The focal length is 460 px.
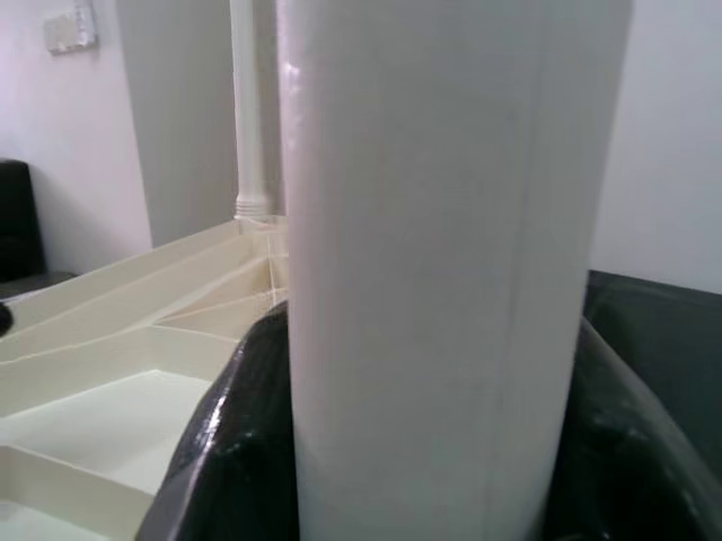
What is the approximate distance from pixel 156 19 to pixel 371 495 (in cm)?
97.9

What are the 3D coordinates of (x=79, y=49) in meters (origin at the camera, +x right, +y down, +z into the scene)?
(-0.540, -0.413, 0.870)

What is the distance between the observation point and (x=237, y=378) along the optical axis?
0.061 meters

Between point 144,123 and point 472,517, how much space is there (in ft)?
3.051

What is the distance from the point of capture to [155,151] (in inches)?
33.68

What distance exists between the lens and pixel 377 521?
5.8 cm

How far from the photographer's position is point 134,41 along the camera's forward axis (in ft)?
2.655

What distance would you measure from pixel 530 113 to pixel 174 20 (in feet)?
3.197

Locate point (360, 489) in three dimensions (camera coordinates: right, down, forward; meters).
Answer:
(0.000, 0.028, 0.057)

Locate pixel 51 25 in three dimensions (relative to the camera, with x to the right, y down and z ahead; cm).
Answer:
(-61.6, -47.6, 90.5)

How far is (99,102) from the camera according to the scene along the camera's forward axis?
2.838ft

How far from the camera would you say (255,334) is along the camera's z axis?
6.9 centimetres

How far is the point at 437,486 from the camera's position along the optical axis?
57 mm

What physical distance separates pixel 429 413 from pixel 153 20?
976 millimetres

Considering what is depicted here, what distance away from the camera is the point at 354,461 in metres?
0.056

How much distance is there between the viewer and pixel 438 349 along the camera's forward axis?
0.177 ft
